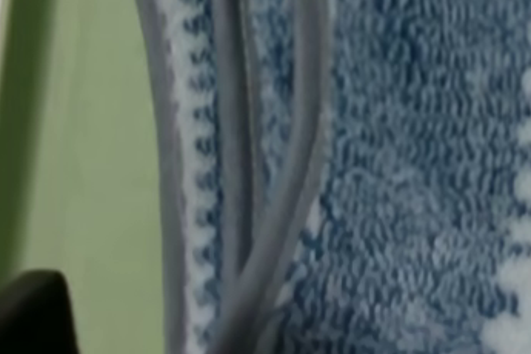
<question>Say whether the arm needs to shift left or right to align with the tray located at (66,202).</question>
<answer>Left, no doubt.</answer>
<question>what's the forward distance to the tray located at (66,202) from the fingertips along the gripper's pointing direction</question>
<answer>The tray located at (66,202): 11.1 cm.</answer>
